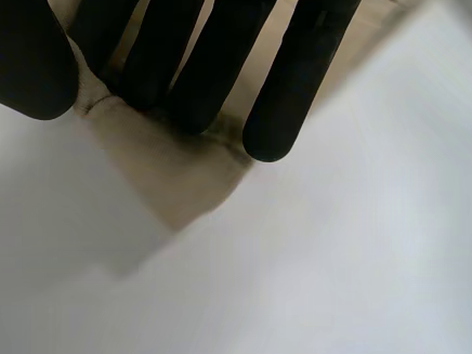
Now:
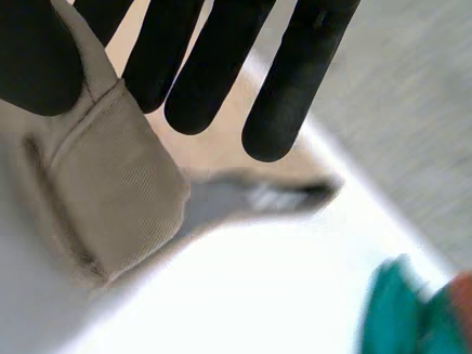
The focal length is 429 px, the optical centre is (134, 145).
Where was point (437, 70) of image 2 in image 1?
out of view
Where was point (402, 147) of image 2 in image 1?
out of view
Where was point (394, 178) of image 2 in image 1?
out of view
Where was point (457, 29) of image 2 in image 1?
out of view
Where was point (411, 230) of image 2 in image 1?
out of view
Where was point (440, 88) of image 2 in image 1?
out of view
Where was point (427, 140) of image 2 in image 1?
out of view
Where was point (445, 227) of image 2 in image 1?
out of view
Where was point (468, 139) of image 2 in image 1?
out of view
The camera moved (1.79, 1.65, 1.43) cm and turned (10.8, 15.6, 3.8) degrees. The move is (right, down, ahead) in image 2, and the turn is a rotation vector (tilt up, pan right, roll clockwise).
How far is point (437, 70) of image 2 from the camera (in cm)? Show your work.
Match in image 1: out of view, so can't triangulate
Depth by eye ≈ 51.5 cm
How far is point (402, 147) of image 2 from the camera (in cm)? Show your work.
Match in image 1: out of view, so can't triangulate
Depth by eye ≈ 54.6 cm
